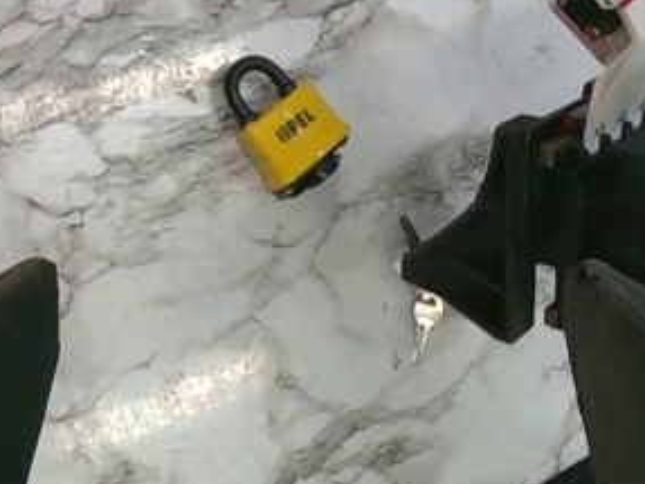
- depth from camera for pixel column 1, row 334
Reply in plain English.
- It's roughly 12.7 cm from the lens.
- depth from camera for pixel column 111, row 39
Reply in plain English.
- It's roughly 41.1 cm from the lens.
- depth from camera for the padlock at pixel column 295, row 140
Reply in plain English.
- It's roughly 43.0 cm from the lens.
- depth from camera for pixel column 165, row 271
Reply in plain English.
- It's roughly 42.5 cm from the lens.
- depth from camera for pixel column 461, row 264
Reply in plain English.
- It's roughly 41.4 cm from the lens.
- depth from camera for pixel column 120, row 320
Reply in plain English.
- It's roughly 41.4 cm from the lens.
